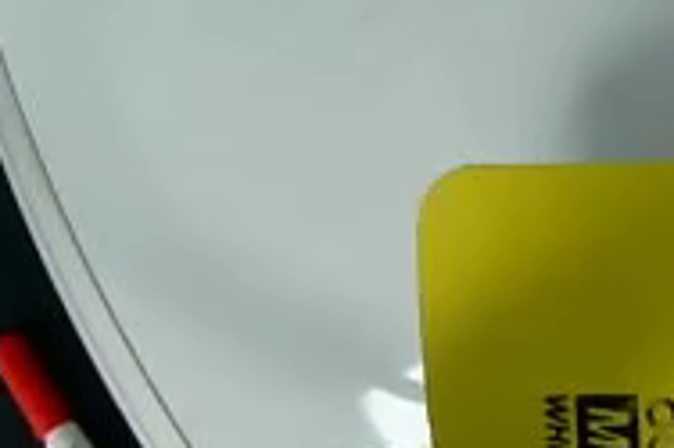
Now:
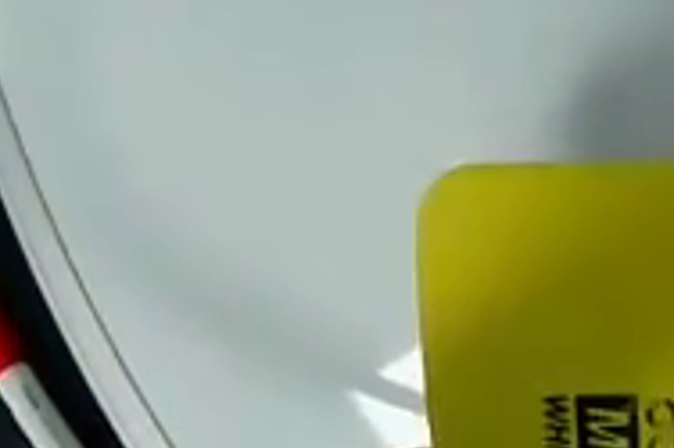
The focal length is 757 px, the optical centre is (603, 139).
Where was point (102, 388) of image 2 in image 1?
[122, 394]
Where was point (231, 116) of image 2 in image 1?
[253, 132]
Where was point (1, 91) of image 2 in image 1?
[19, 103]
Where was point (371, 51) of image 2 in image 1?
[392, 71]
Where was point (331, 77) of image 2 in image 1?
[353, 95]
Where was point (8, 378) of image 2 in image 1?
[28, 386]
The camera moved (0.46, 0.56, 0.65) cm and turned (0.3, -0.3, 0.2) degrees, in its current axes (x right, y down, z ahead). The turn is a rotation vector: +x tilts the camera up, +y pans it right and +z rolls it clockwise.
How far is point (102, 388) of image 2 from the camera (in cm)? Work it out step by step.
In image 1: (122, 394)
Lens distortion: too large to triangulate
Depth ≈ 18.0 cm
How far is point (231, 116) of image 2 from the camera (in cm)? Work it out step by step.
In image 1: (253, 132)
Lens distortion: too large to triangulate
Depth ≈ 18.0 cm
